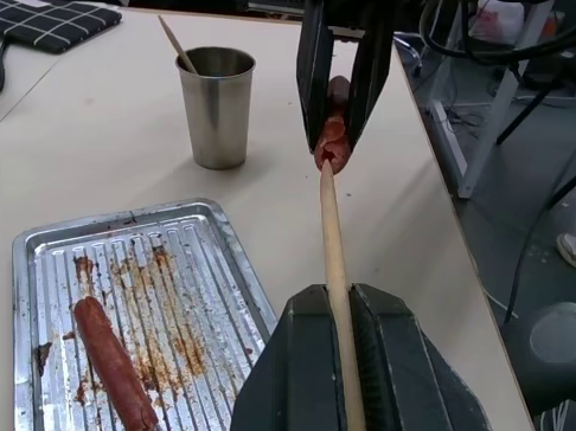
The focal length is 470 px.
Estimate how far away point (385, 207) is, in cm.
39.7
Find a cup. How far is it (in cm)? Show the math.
Location: (218, 105)
Endpoints: (215, 47), (215, 168)
Apparent size = 168 − 47 = 121 px
True size ≈ 10.1 cm
Distance from the camera = focal length × true size / apparent size = 470 × 10.1 / 121 = 39.2 cm
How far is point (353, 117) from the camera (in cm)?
19.7
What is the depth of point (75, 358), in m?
0.26
